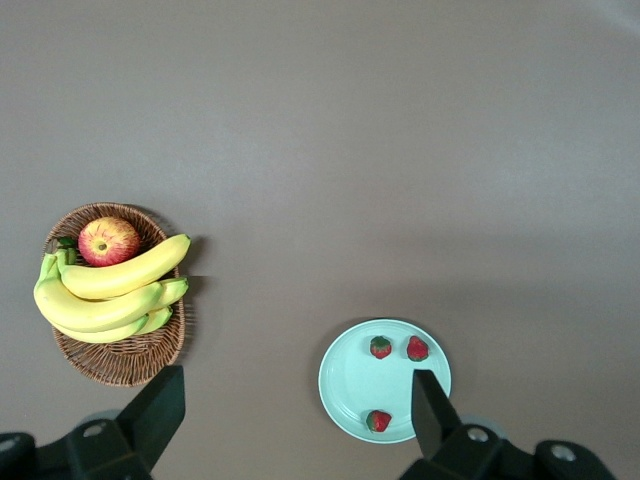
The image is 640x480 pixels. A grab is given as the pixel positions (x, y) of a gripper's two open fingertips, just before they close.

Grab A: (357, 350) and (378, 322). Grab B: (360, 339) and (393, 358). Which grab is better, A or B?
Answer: B

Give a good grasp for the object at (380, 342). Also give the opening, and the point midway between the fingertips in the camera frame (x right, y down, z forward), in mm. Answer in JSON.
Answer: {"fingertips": [[361, 349], [397, 339]], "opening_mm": 56, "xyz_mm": [87, 154, 595]}

